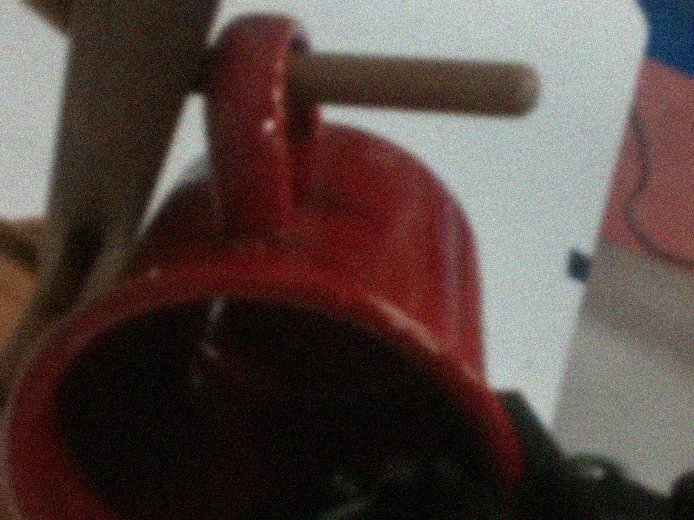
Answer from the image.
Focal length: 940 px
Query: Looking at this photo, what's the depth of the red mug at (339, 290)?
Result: ~13.5 cm.
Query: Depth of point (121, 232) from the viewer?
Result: ~21.3 cm.
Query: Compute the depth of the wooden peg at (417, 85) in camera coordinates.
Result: ~16.3 cm.
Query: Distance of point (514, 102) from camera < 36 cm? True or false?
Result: True.
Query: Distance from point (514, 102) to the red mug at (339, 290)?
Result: ~4.9 cm.
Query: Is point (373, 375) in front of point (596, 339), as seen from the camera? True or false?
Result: True.
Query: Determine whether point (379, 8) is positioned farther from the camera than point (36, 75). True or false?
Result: True.
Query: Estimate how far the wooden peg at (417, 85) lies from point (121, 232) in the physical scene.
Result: ~8.4 cm.
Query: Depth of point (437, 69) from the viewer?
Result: ~16.2 cm.
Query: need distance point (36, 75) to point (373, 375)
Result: ~30.9 cm.
